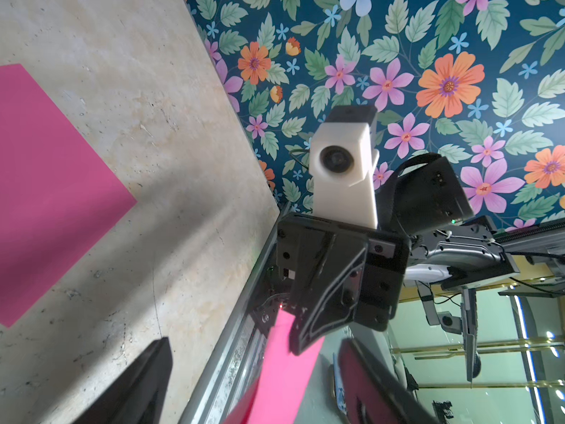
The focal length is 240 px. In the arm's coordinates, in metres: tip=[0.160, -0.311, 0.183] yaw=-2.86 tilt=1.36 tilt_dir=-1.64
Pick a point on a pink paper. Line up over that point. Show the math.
Pink paper: pixel (27, 198)
Where the gripper would land: (53, 384)
Offset right in the image ≈ -0.075 m
Offset up in the image ≈ 0.108 m
Image right, in the arm's axes = (cos(yaw), sin(yaw)) = (cos(-2.86), sin(-2.86)) = (-0.961, -0.278)
Image up, in the arm's axes = (-sin(yaw), cos(yaw)) = (0.278, -0.961)
Move = offset right × image right + offset up × image up = -0.075 × (-0.961, -0.278) + 0.108 × (0.278, -0.961) = (0.102, -0.083) m
Goal = tip + move = (0.160, -0.311) + (0.102, -0.083) = (0.262, -0.394) m
Length of the move = √(0.102² + (-0.083)²) = 0.132 m
Lined up before the move (within 0.02 m)? 0.132 ≥ 0.02, so no
